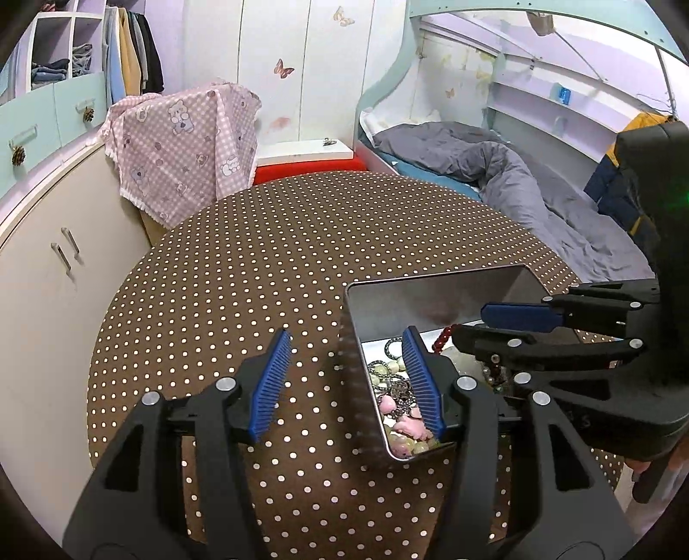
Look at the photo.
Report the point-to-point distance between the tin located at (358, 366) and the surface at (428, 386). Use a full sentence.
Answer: The actual distance between the tin located at (358, 366) and the surface at (428, 386) is close to 4.3 cm.
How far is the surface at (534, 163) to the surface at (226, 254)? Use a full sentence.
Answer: The surface at (226, 254) lies at a distance from the surface at (534, 163) of about 149.6 cm.
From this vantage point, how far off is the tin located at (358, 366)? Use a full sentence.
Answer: By my estimate, the tin located at (358, 366) is 11.5 cm from the camera.
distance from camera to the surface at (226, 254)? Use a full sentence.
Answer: The distance between the lens and the surface at (226, 254) is 24.7 cm.
